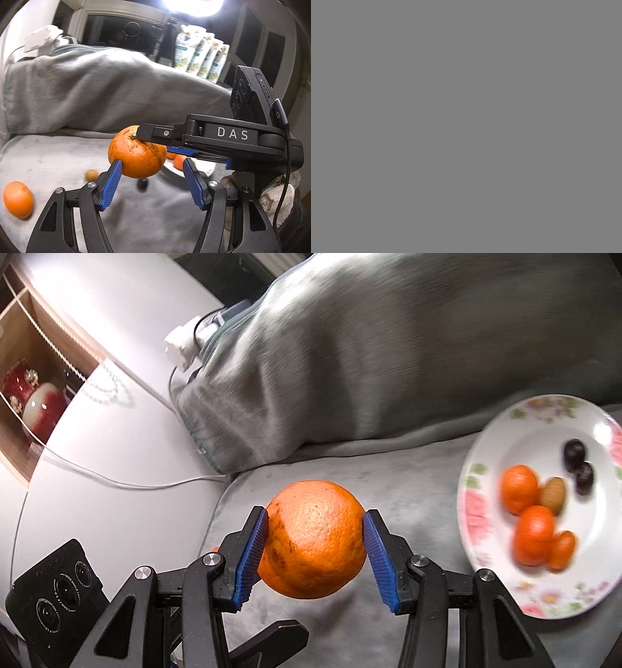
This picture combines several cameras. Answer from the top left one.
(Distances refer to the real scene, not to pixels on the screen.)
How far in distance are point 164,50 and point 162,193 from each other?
38.5cm

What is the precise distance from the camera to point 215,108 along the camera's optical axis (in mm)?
375

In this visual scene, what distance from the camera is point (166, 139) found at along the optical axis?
0.10m

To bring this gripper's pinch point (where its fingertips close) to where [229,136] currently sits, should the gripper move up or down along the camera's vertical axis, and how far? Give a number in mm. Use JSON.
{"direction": "up", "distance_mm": 31}

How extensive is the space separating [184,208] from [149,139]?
180 millimetres

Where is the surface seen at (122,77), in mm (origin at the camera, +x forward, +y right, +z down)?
(228, -65, -108)

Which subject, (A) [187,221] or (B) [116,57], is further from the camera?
(B) [116,57]

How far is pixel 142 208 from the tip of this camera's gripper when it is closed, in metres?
0.12

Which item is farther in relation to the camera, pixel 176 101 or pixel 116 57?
pixel 176 101

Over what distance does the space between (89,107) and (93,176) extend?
0.487 ft

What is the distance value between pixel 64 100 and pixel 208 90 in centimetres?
38.0

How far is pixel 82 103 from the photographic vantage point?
0.710ft

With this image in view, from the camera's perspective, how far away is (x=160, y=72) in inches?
9.68

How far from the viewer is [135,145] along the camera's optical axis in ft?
0.40

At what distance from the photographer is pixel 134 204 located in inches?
7.23

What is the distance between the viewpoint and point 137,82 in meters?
0.24

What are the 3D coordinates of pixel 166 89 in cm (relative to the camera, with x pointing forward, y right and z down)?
(27.3, 3.2, -9.4)

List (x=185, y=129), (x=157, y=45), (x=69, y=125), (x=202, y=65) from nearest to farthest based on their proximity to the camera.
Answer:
(x=185, y=129) → (x=69, y=125) → (x=157, y=45) → (x=202, y=65)

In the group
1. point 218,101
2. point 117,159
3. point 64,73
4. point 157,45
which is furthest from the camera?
point 218,101

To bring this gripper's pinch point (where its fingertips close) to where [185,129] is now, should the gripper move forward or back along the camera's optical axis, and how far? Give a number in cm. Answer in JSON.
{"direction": "back", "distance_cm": 5.9}

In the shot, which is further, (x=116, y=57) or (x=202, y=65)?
(x=202, y=65)

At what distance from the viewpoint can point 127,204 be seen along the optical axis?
18.0cm

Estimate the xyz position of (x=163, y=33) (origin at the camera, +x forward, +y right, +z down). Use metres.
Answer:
(0.283, 0.031, -0.298)

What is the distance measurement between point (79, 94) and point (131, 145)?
0.17 metres

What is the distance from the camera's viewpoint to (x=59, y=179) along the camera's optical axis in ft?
0.53

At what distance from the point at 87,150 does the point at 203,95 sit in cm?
34.7

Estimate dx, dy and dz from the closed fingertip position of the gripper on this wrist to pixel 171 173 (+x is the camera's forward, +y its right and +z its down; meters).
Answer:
(0.131, 0.042, 0.068)
